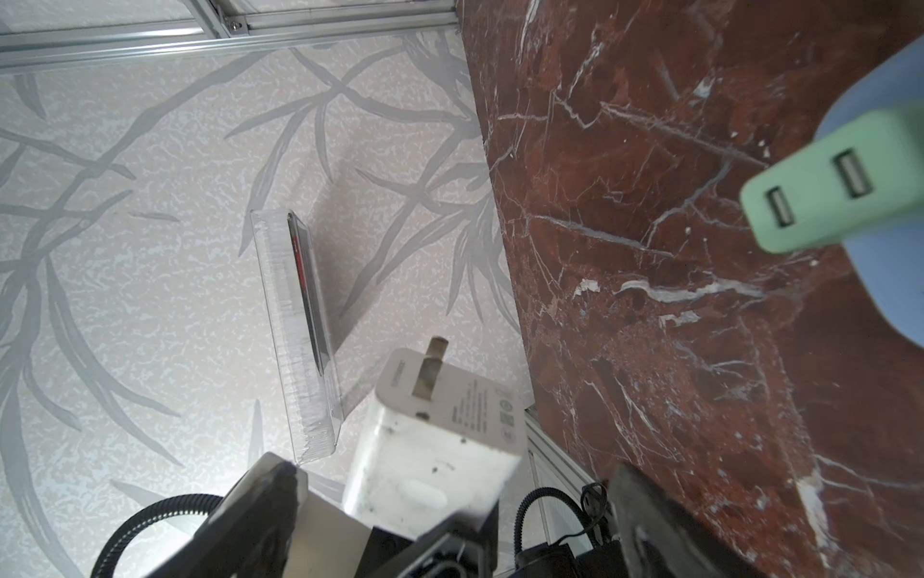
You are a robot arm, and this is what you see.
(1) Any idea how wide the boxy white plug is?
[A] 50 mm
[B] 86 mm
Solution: A
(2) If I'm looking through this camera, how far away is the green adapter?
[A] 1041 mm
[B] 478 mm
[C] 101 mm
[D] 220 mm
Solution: C
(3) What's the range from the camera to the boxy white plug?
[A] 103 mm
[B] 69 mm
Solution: A
